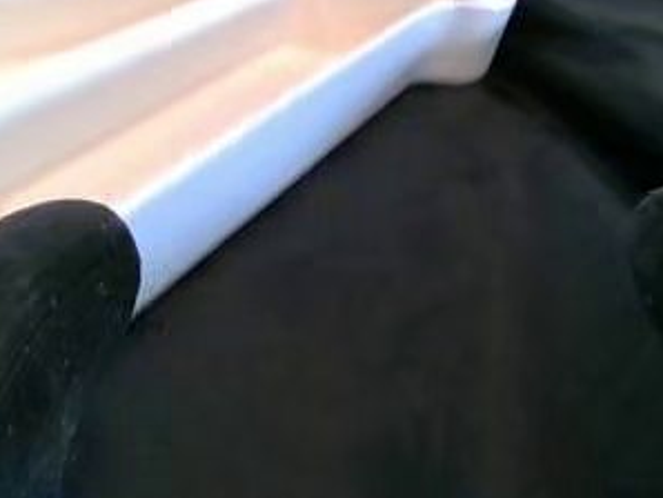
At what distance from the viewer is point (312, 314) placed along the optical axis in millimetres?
184

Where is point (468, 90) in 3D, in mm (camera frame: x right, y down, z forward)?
(47, -55, 305)

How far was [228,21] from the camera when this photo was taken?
0.251m

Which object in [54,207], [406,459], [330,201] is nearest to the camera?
[54,207]

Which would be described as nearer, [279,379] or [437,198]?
[279,379]

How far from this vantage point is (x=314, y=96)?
0.206m

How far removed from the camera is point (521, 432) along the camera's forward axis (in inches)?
6.50

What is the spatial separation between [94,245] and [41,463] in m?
0.023

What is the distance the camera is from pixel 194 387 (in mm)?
161

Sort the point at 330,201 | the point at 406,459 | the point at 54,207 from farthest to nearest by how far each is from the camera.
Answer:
the point at 330,201 > the point at 406,459 > the point at 54,207

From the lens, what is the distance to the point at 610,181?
26.2cm

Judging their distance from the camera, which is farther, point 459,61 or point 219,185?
point 459,61

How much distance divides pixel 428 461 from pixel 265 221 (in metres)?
0.073

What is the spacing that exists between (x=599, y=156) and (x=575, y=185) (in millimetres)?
27

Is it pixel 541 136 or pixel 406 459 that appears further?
pixel 541 136

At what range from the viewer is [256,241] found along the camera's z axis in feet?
0.657

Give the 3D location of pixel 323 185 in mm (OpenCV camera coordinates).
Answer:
(-2, -16, 226)

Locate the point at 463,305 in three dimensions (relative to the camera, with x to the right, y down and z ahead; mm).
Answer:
(28, 12, 195)

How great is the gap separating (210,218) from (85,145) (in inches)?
1.77

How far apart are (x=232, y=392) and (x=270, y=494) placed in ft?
0.073

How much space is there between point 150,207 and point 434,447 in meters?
0.064

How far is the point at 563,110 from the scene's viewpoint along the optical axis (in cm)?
29.0

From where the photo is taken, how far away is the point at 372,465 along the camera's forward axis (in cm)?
15.4
